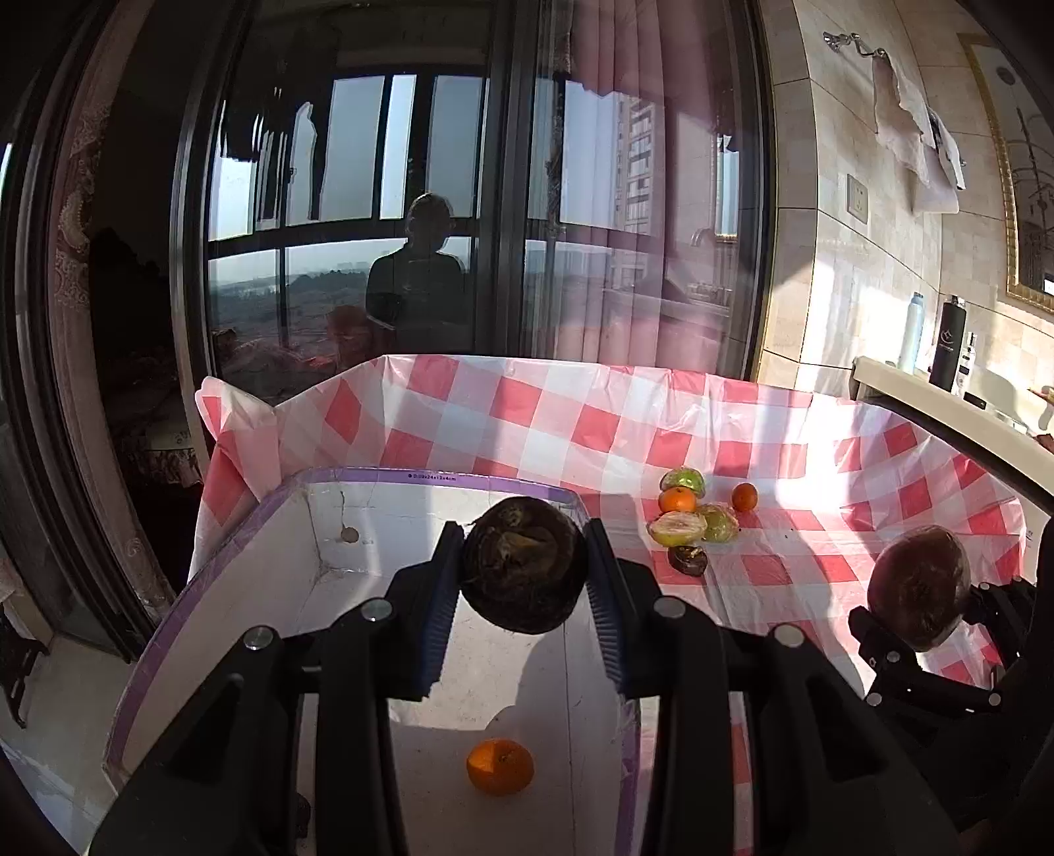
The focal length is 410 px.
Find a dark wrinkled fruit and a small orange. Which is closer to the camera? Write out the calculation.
Dark wrinkled fruit: pixel (525, 565), depth ≈ 10.3 cm
Small orange: pixel (499, 765), depth ≈ 18.0 cm
Comparison: 10.3 < 18.0
Closer: dark wrinkled fruit
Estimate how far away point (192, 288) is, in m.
0.46
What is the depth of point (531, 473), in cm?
52.3
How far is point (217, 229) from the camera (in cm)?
46.8
